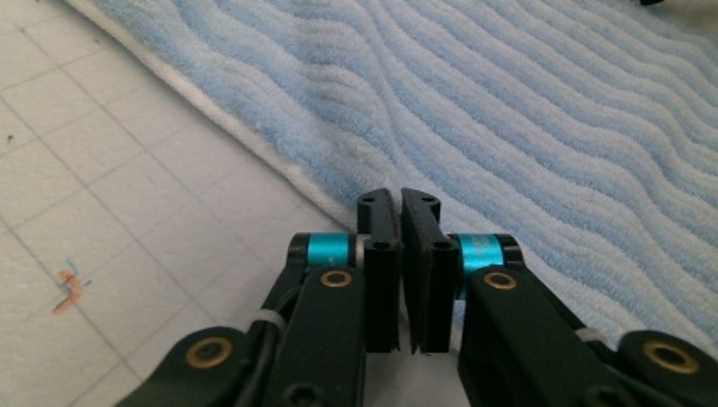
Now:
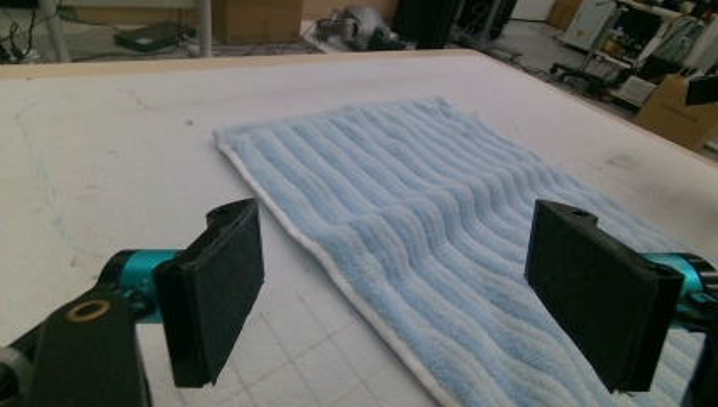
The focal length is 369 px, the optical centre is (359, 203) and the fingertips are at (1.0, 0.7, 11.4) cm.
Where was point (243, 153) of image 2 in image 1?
out of view
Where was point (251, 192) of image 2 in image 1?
out of view
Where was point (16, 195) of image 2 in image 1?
out of view
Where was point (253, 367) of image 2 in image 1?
out of view
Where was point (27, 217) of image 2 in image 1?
out of view
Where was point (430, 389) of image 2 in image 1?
[204, 109]
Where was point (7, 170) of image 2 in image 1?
out of view
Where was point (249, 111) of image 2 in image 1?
out of view
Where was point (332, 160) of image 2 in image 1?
out of view
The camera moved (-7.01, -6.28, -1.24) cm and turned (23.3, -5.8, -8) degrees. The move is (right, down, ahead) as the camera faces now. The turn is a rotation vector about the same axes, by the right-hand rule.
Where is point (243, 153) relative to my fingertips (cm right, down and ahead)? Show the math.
In image 1: out of view, so can't triangulate
Estimated depth ≈ 25.6 cm
Right of the camera = (x - centre x) × depth / focal length = (243 - 359) × 25.6 / 369 = -8.0 cm
Down from the camera = (y - centre y) × depth / focal length = (153 - 203) × 25.6 / 369 = -3.5 cm
From the fingertips = (right, down, depth) - fingertips = (-8.0, -3.5, 25.6) - (1.0, 0.7, 11.4) = (-9.0, -4.2, 14.2) cm
If I closed now, would that point be between the fingertips? no
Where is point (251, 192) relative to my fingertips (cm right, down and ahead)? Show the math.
In image 1: out of view, so can't triangulate
Estimated depth ≈ 22.6 cm
Right of the camera = (x - centre x) × depth / focal length = (251 - 359) × 22.6 / 369 = -6.6 cm
Down from the camera = (y - centre y) × depth / focal length = (192 - 203) × 22.6 / 369 = -0.7 cm
From the fingertips = (right, down, depth) - fingertips = (-6.6, -0.7, 22.6) - (1.0, 0.7, 11.4) = (-7.6, -1.4, 11.2) cm
If I closed now, would that point be between the fingertips? no
